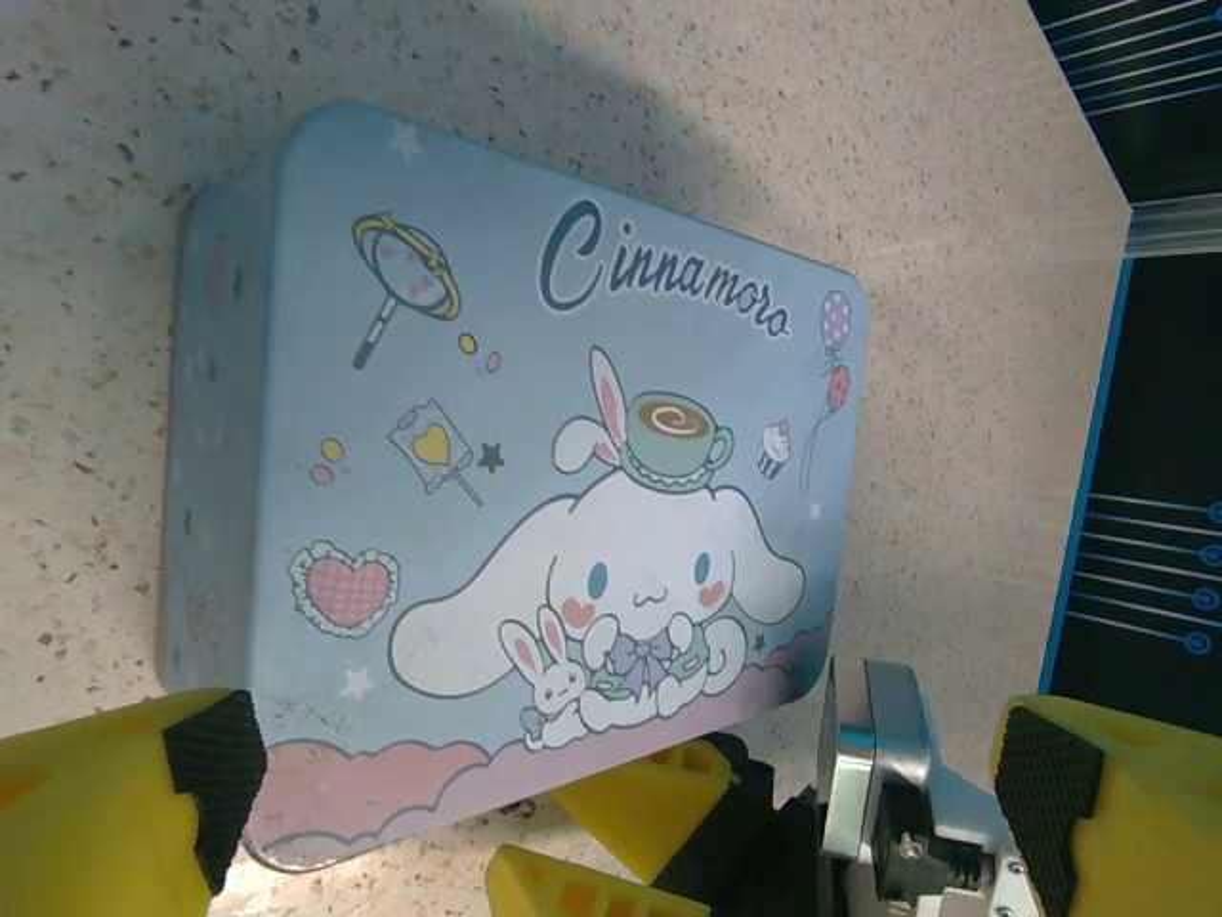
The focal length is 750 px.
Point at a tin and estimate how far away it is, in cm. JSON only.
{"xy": [516, 480], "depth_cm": 14.6}
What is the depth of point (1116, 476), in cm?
67.1
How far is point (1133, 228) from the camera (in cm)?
67.5
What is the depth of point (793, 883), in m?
0.209
